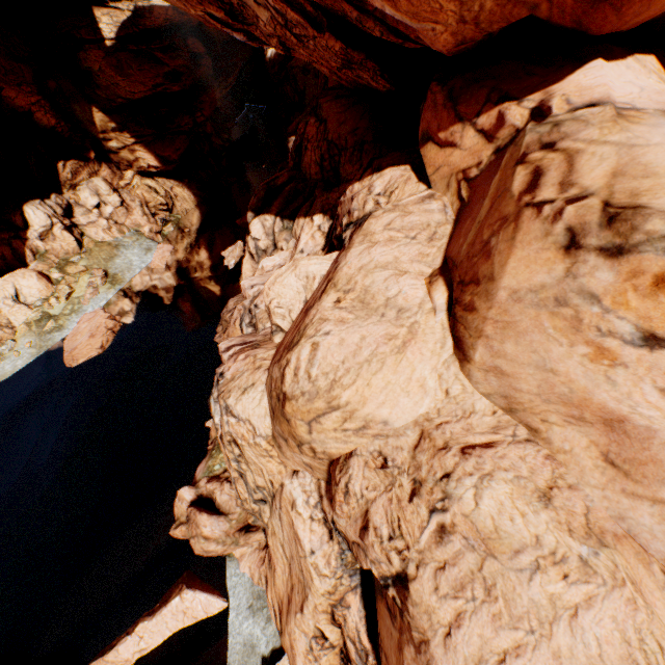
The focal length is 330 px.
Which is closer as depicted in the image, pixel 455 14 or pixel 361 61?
pixel 455 14

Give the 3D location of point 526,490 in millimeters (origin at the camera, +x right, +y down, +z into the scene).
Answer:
(2857, 2336, 4902)

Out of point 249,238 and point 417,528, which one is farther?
point 249,238

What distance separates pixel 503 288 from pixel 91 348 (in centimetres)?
2538

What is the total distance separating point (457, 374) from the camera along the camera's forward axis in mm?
6402

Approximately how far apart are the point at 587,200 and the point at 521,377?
113 inches

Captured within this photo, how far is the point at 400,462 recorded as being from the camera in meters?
5.94

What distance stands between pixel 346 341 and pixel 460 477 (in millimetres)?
3235

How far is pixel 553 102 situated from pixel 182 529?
17509 mm

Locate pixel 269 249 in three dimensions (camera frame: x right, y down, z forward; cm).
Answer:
(-357, -470, 1891)

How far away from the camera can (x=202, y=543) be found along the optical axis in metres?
12.1

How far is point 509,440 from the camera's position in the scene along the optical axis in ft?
18.8

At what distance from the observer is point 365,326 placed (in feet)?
23.3

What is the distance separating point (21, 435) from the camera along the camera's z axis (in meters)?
19.0

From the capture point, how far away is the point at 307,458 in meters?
7.33

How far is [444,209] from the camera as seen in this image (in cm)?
845

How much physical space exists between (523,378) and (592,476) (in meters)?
1.76

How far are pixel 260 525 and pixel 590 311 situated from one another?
11.0 meters

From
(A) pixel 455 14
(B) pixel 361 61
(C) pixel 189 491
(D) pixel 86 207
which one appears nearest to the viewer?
(A) pixel 455 14

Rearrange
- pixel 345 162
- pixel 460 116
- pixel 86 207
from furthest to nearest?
pixel 86 207 > pixel 345 162 > pixel 460 116

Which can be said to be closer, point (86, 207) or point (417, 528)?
point (417, 528)

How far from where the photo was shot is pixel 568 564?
4.23 m

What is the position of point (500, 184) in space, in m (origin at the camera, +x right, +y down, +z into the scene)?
(3.31, -2.92, 6.57)
